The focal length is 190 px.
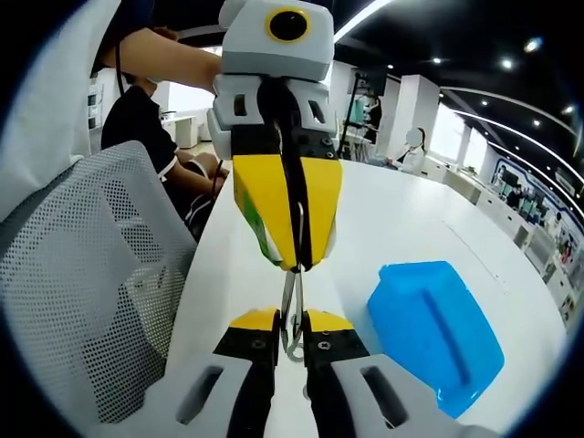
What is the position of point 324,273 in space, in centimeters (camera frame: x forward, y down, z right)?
(22.7, 6.1, 3.7)

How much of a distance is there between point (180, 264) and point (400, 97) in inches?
193.94

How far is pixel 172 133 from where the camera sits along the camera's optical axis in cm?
260.3

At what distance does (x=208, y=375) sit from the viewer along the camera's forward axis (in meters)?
0.043

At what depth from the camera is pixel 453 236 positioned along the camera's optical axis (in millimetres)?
361

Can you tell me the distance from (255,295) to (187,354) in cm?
9.3

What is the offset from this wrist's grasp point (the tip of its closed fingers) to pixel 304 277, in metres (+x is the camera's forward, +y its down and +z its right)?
(0.091, 0.001, 0.008)

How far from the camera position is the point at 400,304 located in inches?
5.33

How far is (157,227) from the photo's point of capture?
0.614 feet

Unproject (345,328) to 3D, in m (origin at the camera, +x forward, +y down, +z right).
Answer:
(0.083, 0.052, 0.026)

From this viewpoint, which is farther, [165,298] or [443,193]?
[443,193]

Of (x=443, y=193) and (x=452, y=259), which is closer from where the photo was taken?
(x=452, y=259)

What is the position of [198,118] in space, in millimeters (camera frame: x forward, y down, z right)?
(3582, -2433, -2198)

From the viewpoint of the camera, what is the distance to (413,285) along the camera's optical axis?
0.194 m

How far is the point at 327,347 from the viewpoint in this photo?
70 millimetres

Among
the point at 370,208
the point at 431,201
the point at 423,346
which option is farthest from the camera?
the point at 431,201

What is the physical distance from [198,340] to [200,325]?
1.6 cm

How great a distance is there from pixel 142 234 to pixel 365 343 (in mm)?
261

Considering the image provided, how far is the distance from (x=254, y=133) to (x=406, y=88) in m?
4.823

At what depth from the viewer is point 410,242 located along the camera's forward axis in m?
0.312

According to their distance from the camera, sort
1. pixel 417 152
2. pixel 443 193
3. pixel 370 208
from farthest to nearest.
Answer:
pixel 417 152, pixel 443 193, pixel 370 208

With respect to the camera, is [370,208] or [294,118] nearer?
[294,118]

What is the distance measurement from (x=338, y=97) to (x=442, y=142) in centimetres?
290.3

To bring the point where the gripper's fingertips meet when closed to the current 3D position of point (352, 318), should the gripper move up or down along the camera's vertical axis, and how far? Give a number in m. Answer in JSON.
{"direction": "down", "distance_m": 0.036}

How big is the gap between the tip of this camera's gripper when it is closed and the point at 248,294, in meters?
0.079

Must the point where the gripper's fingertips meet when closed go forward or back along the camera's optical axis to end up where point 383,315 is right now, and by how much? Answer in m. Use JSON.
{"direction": "forward", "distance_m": 0.031}

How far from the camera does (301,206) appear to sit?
0.081 meters
